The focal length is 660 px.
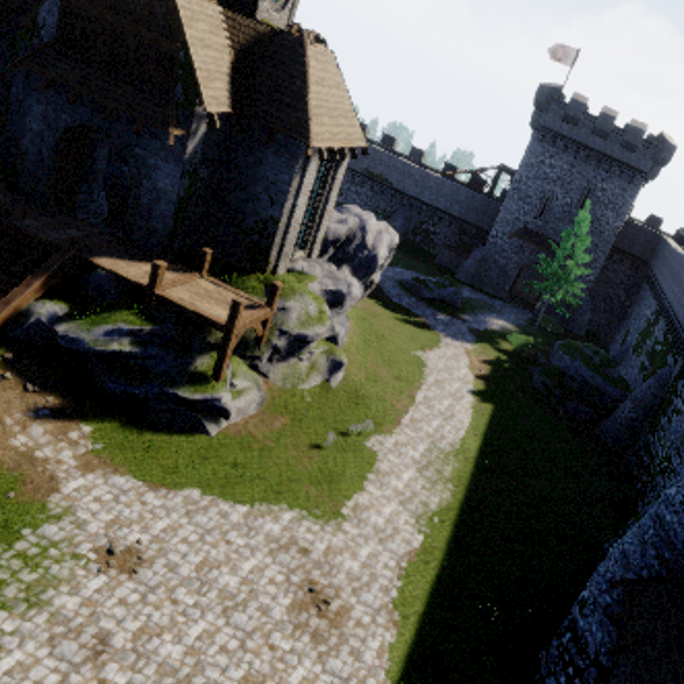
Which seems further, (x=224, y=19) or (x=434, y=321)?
(x=434, y=321)

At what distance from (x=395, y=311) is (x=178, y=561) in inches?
1092

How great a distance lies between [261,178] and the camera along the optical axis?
28.1 metres

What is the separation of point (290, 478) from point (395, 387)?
35.0ft

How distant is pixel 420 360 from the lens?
3774 centimetres

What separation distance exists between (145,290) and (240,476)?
809cm

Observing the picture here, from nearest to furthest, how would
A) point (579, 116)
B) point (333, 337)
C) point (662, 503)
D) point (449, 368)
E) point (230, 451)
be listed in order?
1. point (662, 503)
2. point (230, 451)
3. point (333, 337)
4. point (449, 368)
5. point (579, 116)

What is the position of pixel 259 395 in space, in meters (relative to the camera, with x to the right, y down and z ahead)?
(-2.98, 2.14, 26.37)

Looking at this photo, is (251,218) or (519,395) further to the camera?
(519,395)

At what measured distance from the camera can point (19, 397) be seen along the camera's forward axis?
22.1m

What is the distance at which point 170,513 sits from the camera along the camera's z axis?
20.6 m

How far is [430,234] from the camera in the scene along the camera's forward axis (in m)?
62.5

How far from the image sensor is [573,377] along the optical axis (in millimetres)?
40040

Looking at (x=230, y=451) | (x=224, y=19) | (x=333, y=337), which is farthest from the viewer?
(x=333, y=337)

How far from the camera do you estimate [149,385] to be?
23659mm

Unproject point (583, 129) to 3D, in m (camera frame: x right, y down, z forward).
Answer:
(19.47, -16.96, 51.83)

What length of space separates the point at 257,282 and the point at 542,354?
2288 centimetres

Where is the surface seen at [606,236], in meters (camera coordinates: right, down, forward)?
(22.41, -8.92, 53.67)

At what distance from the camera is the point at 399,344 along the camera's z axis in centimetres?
3873

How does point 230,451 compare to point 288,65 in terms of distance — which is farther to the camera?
point 288,65

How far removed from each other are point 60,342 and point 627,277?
48384 mm

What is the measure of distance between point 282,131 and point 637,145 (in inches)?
1394

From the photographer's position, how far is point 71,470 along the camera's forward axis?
21092mm
